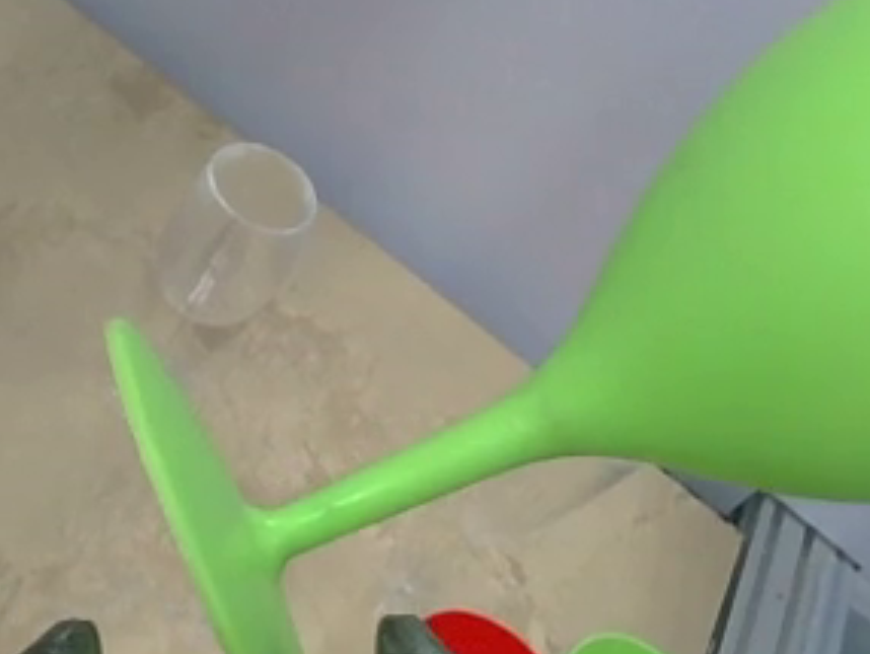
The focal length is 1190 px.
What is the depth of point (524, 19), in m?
0.764
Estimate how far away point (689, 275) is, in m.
0.159
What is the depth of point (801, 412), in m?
0.157
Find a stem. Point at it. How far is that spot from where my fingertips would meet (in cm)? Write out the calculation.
Where the fingertips would meet: pixel (235, 641), depth ≈ 14.8 cm
Stem: pixel (506, 433), depth ≈ 16.9 cm
Ahead = object depth - fingertip depth = 16.9 - 14.8 = 2.1 cm
Right of the fingertips ≈ 3.7 cm
Down from the fingertips ≈ -2.6 cm
Total distance = sqrt(ahead^2 + right^2 + down^2) = sqrt(2.1^2 + 3.7^2 + (-2.6)^2) = 5.0 cm
